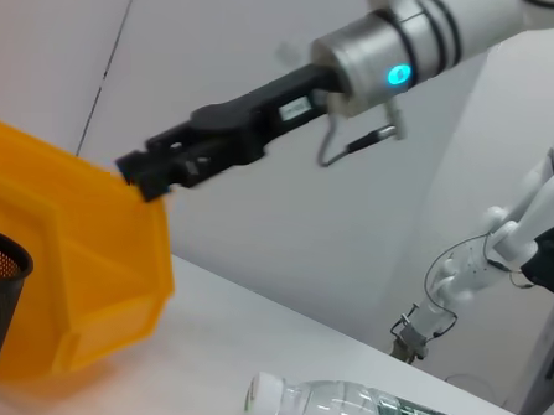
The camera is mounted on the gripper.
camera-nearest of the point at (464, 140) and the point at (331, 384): the point at (331, 384)
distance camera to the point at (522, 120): 7.8 feet
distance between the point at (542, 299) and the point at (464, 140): 1.8 feet
